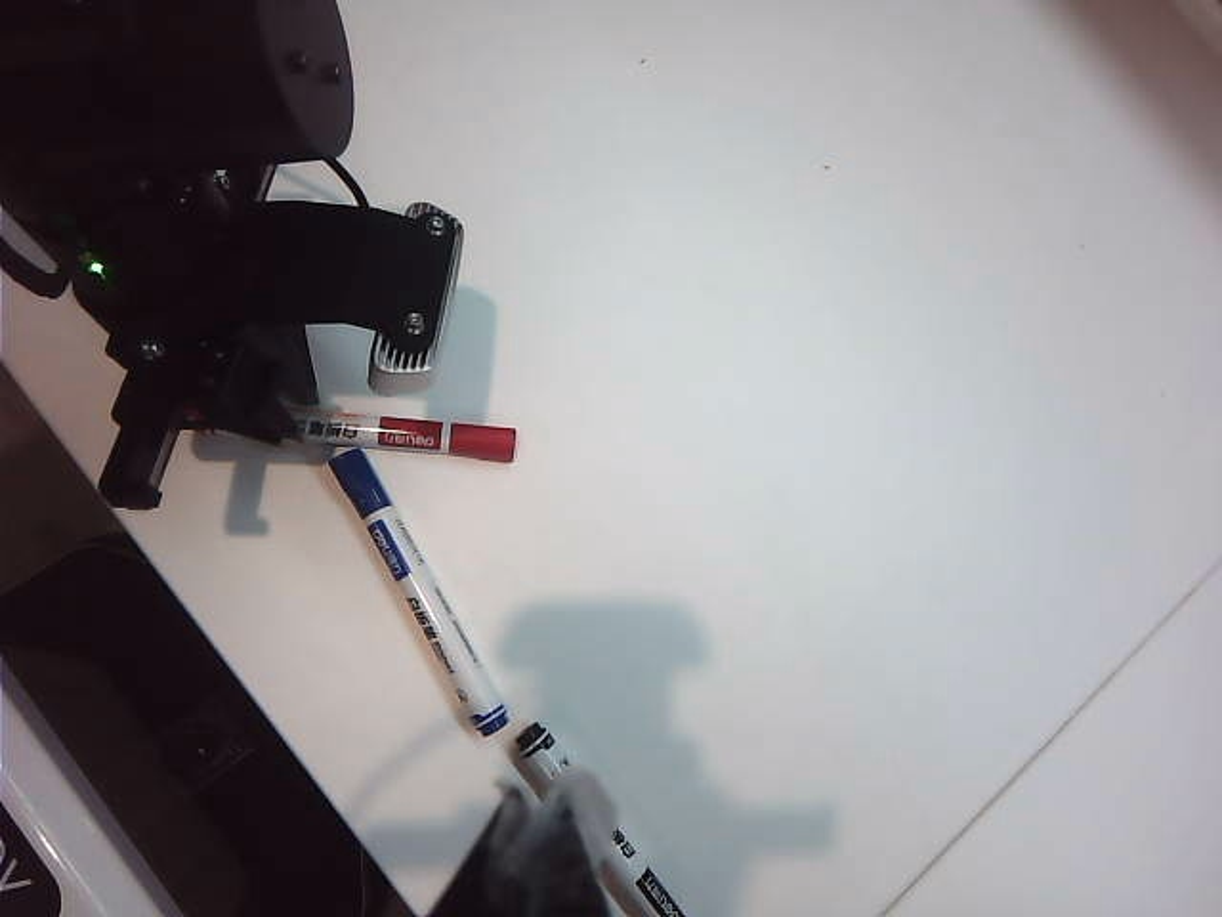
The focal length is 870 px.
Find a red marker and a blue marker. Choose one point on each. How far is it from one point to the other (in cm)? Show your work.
Red marker: pixel (329, 428), depth ~ 40.4 cm
Blue marker: pixel (354, 472), depth ~ 39.8 cm
Difference in the image plane ~ 2.4 cm
Depth difference = 40.4 - 39.8 = 0.6 cm
Distance = sqrt(difference in the image plane**2 + depth difference**2) = sqrt(2.4**2 + 0.6**2) = 2.5 cm
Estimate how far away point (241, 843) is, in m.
0.899
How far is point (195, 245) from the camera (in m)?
0.287
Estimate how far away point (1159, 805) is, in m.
0.452
